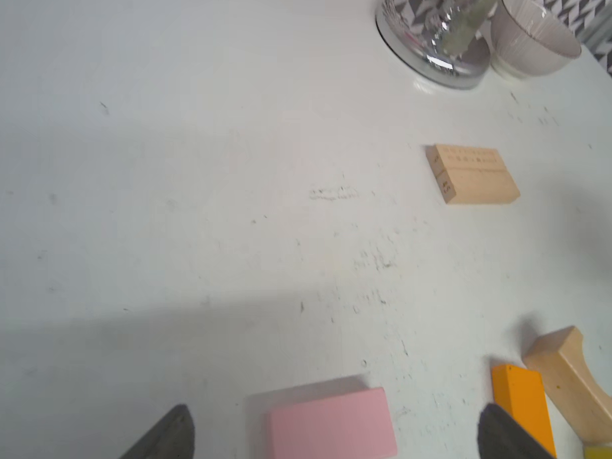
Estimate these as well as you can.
### Imagine a barrier running down the left edge of the frame. Which would be nearer to it sideways, the pale pink bar near [328, 435] or the orange bar near [517, 383]?
the pale pink bar

### If the image were wrongly displayed as its mirror image, which way would one look from the pale pink bar near [328, 435] to find the orange bar near [517, 383], left or right?
left

